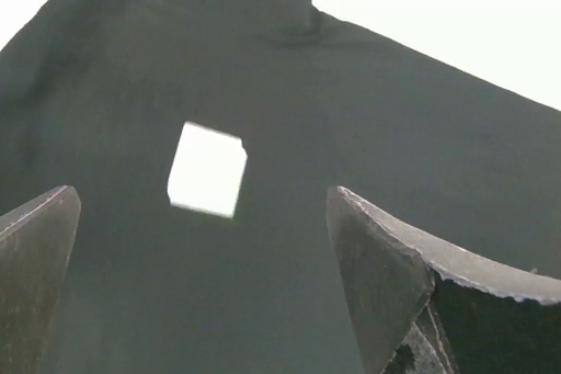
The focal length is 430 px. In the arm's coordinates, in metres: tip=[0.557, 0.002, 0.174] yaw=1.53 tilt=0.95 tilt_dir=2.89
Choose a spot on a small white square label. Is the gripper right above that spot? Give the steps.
Small white square label: at (206, 176)
Spot straight below the gripper: (141, 175)
Error right in the image ≈ 0.048 m
Error up in the image ≈ 0.000 m
Image right, in the arm's axes = (cos(yaw), sin(yaw)) = (cos(1.53), sin(1.53)) = (0.041, 0.999)
Image up, in the arm's axes = (-sin(yaw), cos(yaw)) = (-0.999, 0.041)
Move = error right × image right + error up × image up = 0.048 × (0.041, 0.999) + 0.000 × (-0.999, 0.041) = (0.002, 0.048) m
New position = tip + move = (0.557, 0.002) + (0.002, 0.048) = (0.559, 0.050) m
Length of the move = √(0.002² + 0.048²) = 0.048 m
Lined up (within 0.02 m)? 0.048 ≥ 0.02, so no
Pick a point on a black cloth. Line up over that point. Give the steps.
Black cloth: at (186, 21)
Spot straight below the gripper: (141, 175)
Error right in the image ≈ 0.031 m
Error up in the image ≈ 0.116 m
Image right, in the arm's axes = (cos(yaw), sin(yaw)) = (cos(1.53), sin(1.53)) = (0.041, 0.999)
Image up, in the arm's axes = (-sin(yaw), cos(yaw)) = (-0.999, 0.041)
Move = error right × image right + error up × image up = 0.031 × (0.041, 0.999) + 0.116 × (-0.999, 0.041) = (-0.115, 0.036) m
New position = tip + move = (0.557, 0.002) + (-0.115, 0.036) = (0.442, 0.038) m
Length of the move = √((-0.115)² + 0.036²) = 0.121 m
Lined up already (within 0.02 m)? 0.121 ≥ 0.02, so no
